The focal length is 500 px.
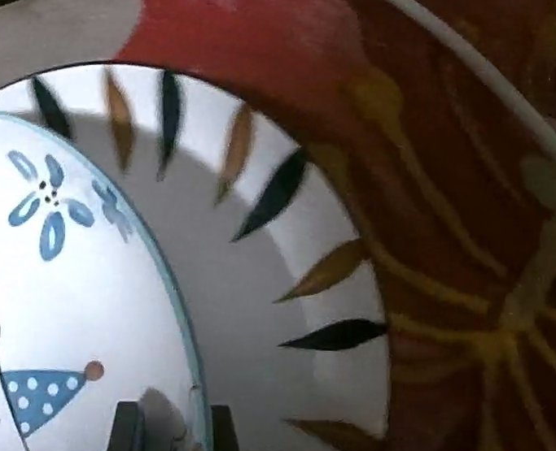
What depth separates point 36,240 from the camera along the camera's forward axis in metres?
0.133

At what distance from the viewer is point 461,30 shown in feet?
0.546

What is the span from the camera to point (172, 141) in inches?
5.60

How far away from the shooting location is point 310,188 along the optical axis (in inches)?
5.41

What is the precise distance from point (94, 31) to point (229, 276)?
0.128m

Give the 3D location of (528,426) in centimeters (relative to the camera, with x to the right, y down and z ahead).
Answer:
(7.9, 5.5, 12.9)

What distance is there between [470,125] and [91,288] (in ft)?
0.424

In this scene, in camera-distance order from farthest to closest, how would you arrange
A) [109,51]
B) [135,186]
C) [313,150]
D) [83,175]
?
[109,51], [313,150], [135,186], [83,175]

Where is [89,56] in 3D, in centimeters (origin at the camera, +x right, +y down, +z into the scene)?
(-7.3, -7.2, 18.7)

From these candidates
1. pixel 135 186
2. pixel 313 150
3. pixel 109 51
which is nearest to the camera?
pixel 135 186

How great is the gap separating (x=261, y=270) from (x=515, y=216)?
0.274 ft

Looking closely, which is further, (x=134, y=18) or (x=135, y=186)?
(x=134, y=18)

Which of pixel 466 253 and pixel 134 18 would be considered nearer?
pixel 466 253

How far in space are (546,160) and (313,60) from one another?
0.283 feet

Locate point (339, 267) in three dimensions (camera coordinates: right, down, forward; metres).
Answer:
(0.016, 0.011, 0.133)

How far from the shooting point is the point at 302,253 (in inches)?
5.27

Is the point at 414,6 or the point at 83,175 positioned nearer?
the point at 83,175

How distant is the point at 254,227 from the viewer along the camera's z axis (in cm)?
13.6

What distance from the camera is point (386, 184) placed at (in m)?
0.155

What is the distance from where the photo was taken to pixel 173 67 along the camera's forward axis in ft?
0.585

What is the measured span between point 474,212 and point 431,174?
0.018 metres

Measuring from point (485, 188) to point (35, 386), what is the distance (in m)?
0.149

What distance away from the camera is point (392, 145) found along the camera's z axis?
0.518ft
